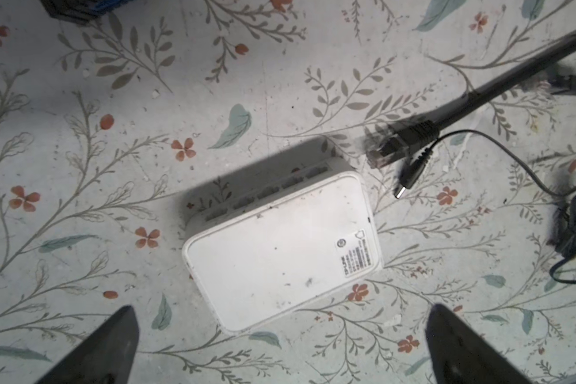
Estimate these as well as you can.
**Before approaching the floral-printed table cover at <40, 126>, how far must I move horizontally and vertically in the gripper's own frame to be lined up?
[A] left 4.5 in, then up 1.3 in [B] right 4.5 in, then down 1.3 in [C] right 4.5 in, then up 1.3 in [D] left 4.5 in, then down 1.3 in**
A

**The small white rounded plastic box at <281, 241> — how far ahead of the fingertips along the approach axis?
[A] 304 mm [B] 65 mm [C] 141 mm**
B

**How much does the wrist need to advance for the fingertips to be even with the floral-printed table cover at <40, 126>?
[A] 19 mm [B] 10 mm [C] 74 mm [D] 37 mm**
C

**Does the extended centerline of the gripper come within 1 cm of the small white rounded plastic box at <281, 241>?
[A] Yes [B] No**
B

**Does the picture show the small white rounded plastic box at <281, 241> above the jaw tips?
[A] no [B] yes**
B

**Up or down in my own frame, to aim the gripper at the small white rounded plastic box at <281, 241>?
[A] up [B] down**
B

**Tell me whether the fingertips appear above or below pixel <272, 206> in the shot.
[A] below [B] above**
A

